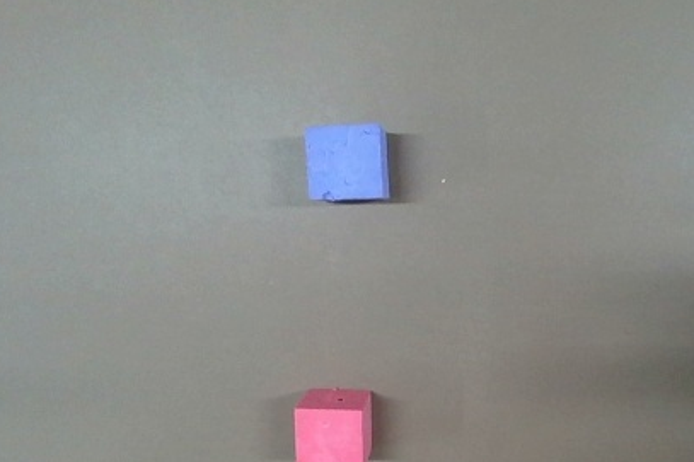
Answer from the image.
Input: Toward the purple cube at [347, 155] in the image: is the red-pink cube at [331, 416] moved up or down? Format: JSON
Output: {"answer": "up"}
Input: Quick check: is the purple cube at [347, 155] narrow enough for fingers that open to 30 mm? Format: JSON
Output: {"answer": false}
